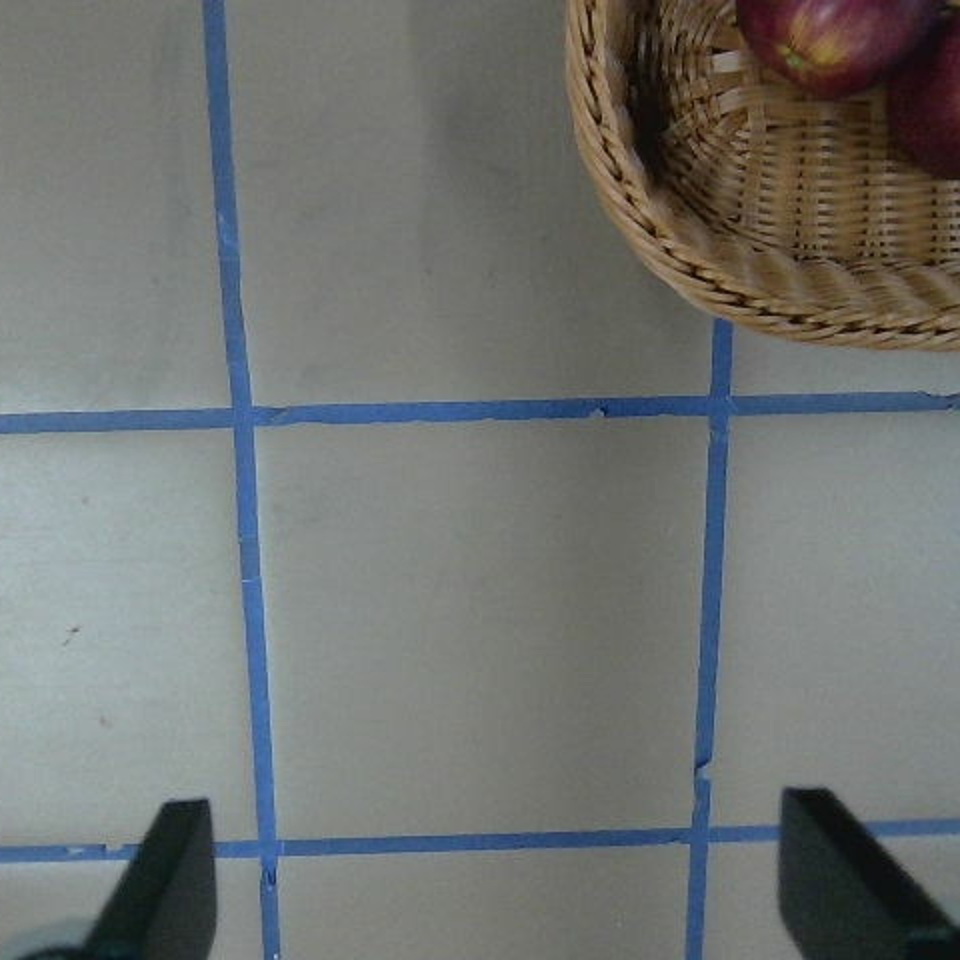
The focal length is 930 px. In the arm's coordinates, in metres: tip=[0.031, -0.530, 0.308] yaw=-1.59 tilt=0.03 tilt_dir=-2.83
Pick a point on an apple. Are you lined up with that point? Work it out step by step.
Apple: pixel (833, 49)
Where the gripper would land: (440, 507)
Gap right in the picture ~ 0.159 m
Gap up in the picture ~ 0.194 m
Picture right, in the arm's axes = (cos(yaw), sin(yaw)) = (cos(-1.59), sin(-1.59)) = (-0.019, -1.000)
Picture up, in the arm's axes = (-sin(yaw), cos(yaw)) = (1.000, -0.019)
Move = gap right * picture right + gap up * picture up = 0.159 * (-0.019, -1.000) + 0.194 * (1.000, -0.019) = (0.191, -0.163) m
New position = tip + move = (0.031, -0.530) + (0.191, -0.163) = (0.222, -0.693) m
Distance to move = sqrt(0.191**2 + (-0.163)**2) = 0.251 m
Lined up (within 0.02 m)? 0.251 >= 0.02, so no
